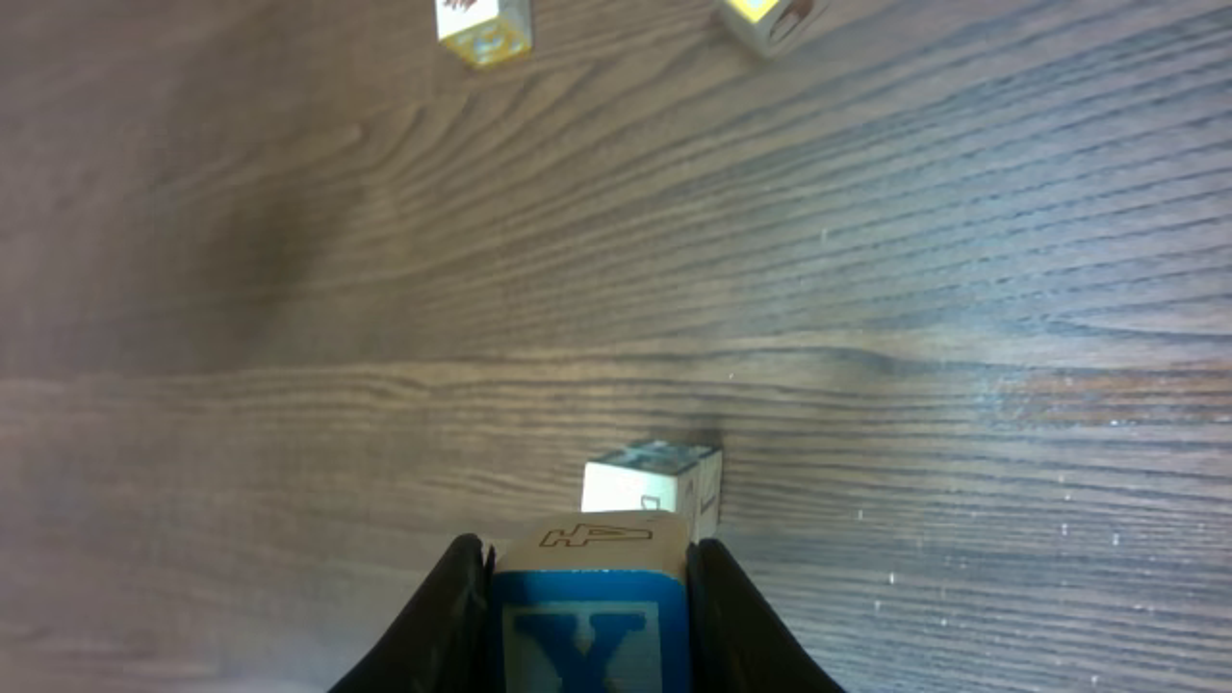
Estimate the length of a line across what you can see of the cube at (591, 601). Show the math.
True size ≈ 2.5 cm
Edges: (489, 601), (686, 601)
Size in pixels = 686 - 489 = 197 px
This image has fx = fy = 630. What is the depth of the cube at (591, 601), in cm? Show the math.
Depth = focal length · true size / size in pixels = 630 · 2.5 / 197 = 8.0 cm
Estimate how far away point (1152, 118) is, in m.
0.19
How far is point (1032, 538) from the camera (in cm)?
19.4
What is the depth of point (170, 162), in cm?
37.2
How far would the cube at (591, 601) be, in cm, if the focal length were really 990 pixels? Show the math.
Depth = focal length · true size / size in pixels = 990 · 2.5 / 197 = 12.6 cm
